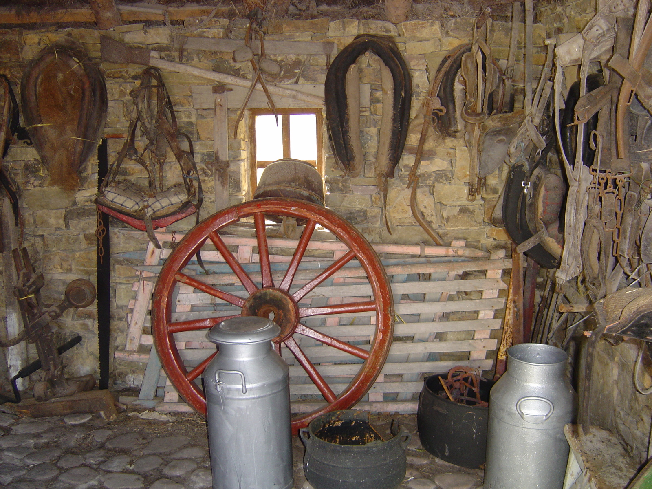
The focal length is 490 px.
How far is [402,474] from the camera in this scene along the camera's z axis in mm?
2508

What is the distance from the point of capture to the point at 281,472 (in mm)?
2504

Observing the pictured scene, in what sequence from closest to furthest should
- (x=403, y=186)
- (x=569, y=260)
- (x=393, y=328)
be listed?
(x=569, y=260)
(x=393, y=328)
(x=403, y=186)

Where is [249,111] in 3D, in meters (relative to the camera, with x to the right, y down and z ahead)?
(-0.57, -1.00, 3.65)

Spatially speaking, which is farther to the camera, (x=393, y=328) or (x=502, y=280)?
(x=502, y=280)

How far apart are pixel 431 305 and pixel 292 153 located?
156 centimetres

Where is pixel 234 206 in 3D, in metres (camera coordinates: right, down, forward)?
(-0.58, -0.24, 3.07)

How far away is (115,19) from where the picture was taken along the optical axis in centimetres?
332

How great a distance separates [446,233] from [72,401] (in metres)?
2.87

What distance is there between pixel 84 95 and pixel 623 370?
3631 mm

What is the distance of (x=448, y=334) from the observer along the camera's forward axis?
358 centimetres

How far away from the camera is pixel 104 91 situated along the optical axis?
3.48 m

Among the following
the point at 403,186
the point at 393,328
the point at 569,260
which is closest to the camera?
the point at 569,260

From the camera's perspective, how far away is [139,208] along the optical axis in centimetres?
336

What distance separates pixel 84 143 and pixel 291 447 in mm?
2526

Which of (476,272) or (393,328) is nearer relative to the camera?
(393,328)

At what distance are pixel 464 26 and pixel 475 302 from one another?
187 centimetres

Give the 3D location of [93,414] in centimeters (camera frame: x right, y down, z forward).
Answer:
(-162, 118, 338)

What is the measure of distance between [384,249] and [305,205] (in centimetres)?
71

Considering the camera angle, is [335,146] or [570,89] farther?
[335,146]

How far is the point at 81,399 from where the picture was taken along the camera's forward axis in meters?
3.36

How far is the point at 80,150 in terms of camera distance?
3.47m

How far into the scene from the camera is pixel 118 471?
275 cm
